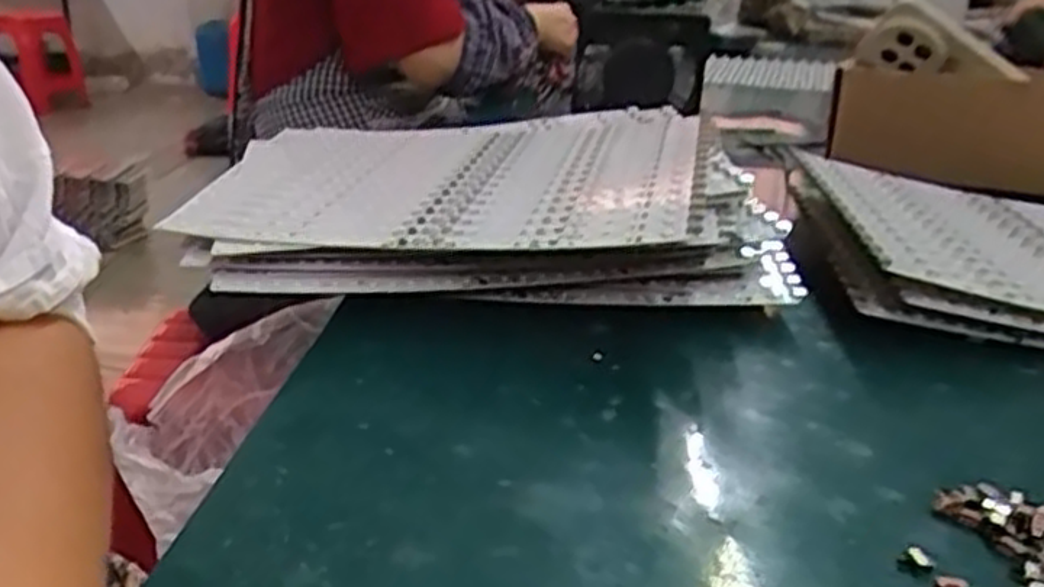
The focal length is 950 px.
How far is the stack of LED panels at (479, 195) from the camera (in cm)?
60.0
